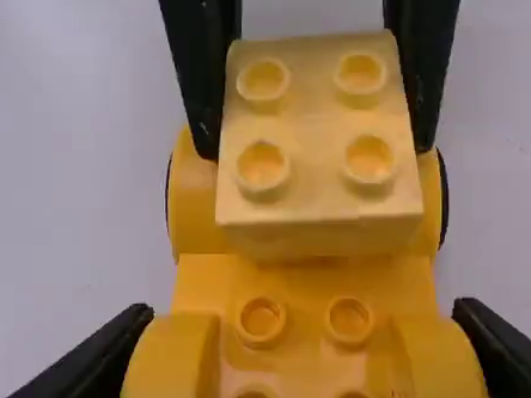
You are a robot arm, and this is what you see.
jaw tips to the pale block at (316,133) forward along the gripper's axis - 0.7 centimetres
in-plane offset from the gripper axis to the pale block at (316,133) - Right 0.2 centimetres / up 4.0 centimetres
